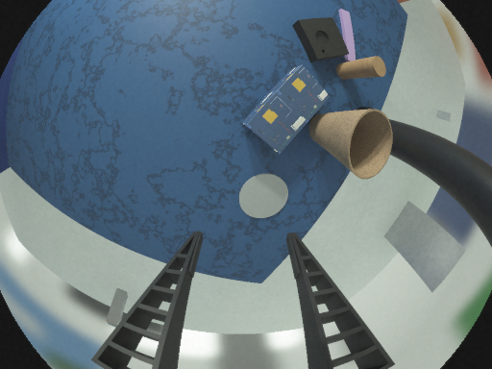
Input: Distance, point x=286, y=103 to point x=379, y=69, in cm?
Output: 15.2 cm.
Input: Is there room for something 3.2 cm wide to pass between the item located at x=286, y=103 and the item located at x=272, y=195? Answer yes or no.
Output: Yes.
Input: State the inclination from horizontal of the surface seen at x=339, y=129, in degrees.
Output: 82°.
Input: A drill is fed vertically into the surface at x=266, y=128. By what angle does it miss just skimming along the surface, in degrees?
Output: 90°.
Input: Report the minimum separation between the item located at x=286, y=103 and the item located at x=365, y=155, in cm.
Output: 1.5 cm.
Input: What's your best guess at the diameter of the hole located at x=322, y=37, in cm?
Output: 2.6 cm.
